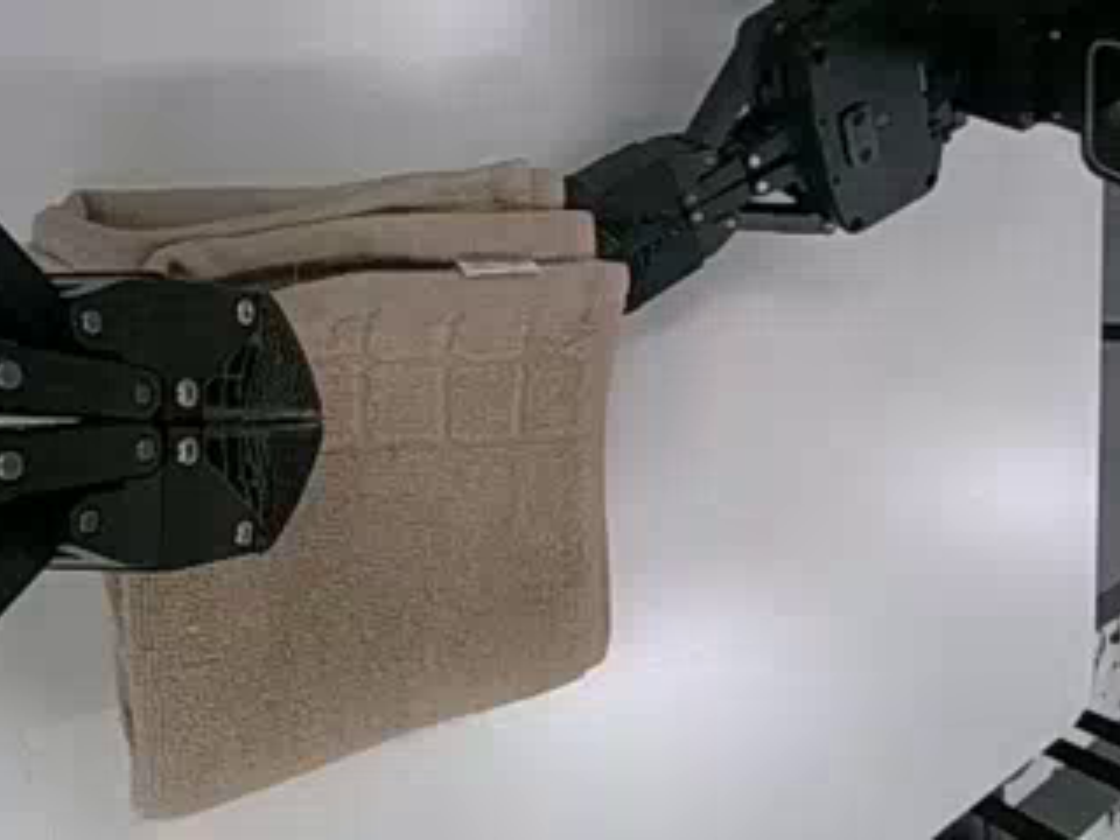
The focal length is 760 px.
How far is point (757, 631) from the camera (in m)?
0.418
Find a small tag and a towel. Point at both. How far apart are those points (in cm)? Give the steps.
Small tag: pixel (477, 271), depth ≈ 25.2 cm
Towel: pixel (418, 610), depth ≈ 27.4 cm
Gap across the image ≈ 12.1 cm
Depth gap = 27.4 − 25.2 = 2.2 cm
Straight-line distance = √(gap across the image² + depth gap²) = √(12.1² + 2.2²) = 12.3 cm
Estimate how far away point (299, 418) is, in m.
0.188
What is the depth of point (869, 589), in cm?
46.5
